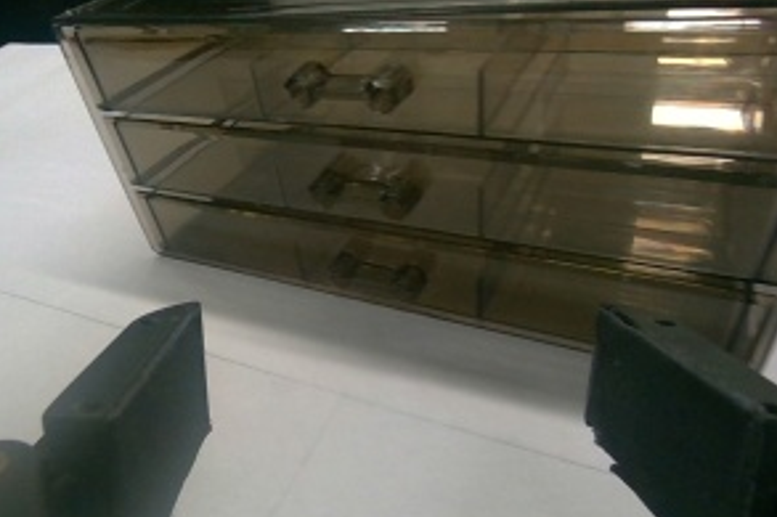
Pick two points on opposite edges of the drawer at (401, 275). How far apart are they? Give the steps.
Real size ≈ 21.8 cm
Edge pixels: (164, 238), (762, 332)
Size in pixels = sqrt((762 - 164)^2 + (332 - 238)^2) = 605 px
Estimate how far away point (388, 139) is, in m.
0.168
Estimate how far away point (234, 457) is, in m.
0.179
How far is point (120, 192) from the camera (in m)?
0.321
